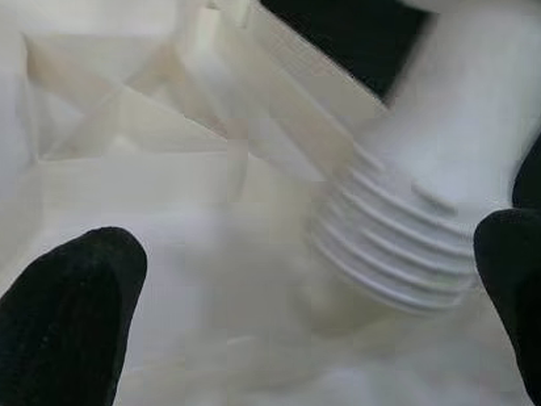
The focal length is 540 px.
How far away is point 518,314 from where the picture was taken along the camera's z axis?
8.7 cm

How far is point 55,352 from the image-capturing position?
0.07 metres

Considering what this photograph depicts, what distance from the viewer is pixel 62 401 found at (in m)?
0.07

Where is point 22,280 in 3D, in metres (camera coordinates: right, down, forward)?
(-0.034, 0.011, 0.075)

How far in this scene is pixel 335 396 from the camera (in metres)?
0.19

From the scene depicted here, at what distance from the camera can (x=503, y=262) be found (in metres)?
0.09

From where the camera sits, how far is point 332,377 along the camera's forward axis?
7.53 inches

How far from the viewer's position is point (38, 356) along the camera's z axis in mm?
63

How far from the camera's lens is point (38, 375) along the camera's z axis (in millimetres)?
62

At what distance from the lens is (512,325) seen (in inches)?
3.49
